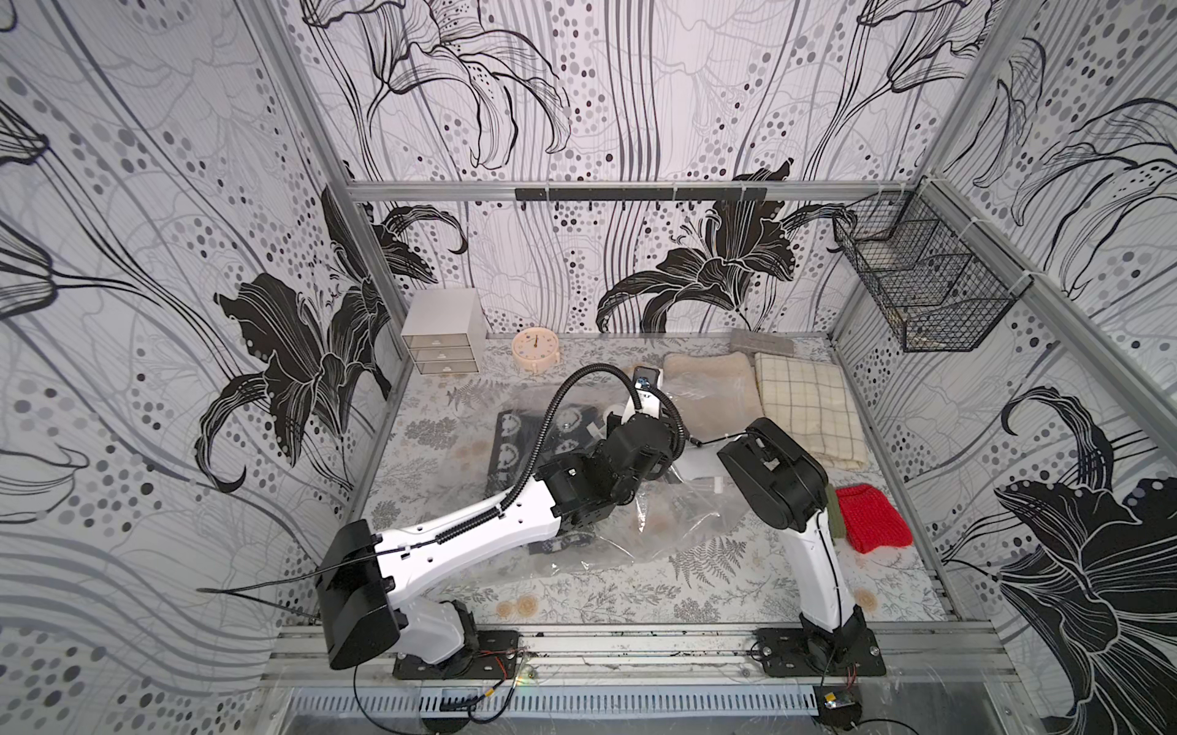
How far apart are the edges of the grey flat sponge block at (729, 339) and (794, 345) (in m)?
0.169
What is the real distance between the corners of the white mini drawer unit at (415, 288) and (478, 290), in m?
0.163
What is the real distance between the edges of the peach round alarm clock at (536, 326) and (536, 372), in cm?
13.8
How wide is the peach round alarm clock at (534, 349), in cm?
12.4
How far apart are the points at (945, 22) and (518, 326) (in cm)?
105.3
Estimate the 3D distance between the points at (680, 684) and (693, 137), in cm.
97.9
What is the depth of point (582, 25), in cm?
73.6
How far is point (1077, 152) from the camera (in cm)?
64.1
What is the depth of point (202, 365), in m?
0.621
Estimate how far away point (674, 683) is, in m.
0.728
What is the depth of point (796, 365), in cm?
109.2
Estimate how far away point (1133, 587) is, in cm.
57.5
